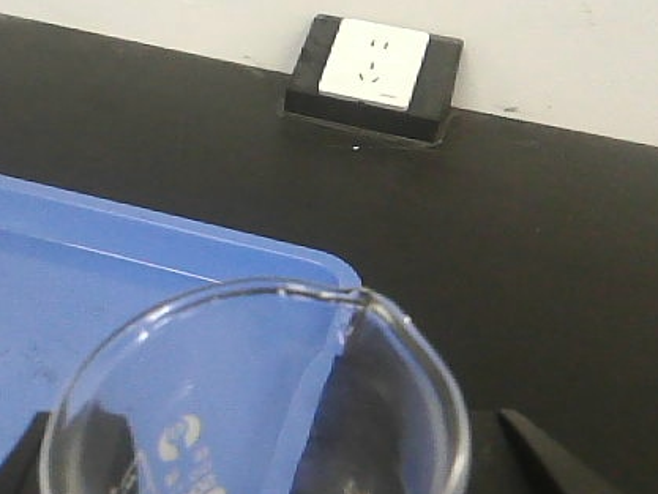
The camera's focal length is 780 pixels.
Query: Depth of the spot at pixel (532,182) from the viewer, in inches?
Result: 26.9 in, roughly.
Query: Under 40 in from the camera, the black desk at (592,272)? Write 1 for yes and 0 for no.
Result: 1
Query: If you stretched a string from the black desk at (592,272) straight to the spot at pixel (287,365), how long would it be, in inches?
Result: 19.4 in
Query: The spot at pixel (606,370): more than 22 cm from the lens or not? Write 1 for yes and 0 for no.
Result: 1
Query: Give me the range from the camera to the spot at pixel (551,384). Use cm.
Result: Maybe 47.7 cm.
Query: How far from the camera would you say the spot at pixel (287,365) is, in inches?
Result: About 4.9 in from the camera.
